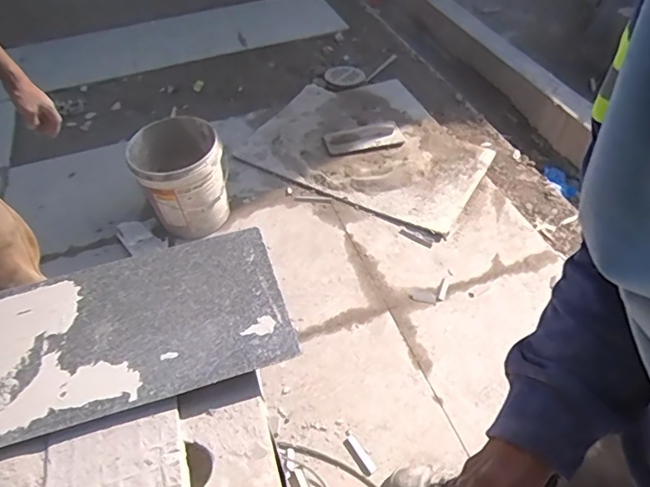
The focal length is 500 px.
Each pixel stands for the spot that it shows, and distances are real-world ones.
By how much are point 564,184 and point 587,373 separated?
1.980 metres

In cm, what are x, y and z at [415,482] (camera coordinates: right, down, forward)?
(19.9, 53.0, 111.4)

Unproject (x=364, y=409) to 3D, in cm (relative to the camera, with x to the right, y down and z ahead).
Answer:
(9.9, 42.4, 127.9)

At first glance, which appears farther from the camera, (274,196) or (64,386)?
(274,196)

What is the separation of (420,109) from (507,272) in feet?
3.063

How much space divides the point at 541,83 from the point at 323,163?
1123 millimetres

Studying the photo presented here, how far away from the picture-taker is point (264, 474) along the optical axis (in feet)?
1.588

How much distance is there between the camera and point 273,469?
48.9cm

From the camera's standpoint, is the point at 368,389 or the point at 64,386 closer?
the point at 64,386

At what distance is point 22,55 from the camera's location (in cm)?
240.0

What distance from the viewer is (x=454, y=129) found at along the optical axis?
2105 mm

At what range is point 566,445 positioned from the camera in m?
0.332

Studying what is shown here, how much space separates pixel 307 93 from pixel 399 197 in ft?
2.689

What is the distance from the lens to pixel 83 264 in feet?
5.439

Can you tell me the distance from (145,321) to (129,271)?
81 millimetres

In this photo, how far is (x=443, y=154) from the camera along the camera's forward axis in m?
1.942

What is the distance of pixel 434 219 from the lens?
1715 millimetres

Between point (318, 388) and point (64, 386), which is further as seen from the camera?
point (318, 388)

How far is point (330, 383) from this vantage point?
1.325 meters

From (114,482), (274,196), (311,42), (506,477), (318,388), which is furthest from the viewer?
(311,42)

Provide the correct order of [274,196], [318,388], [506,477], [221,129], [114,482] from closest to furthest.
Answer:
[506,477]
[114,482]
[318,388]
[274,196]
[221,129]

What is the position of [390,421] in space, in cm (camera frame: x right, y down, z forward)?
(16.4, 44.7, 125.6)

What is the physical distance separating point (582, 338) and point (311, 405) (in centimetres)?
102.5
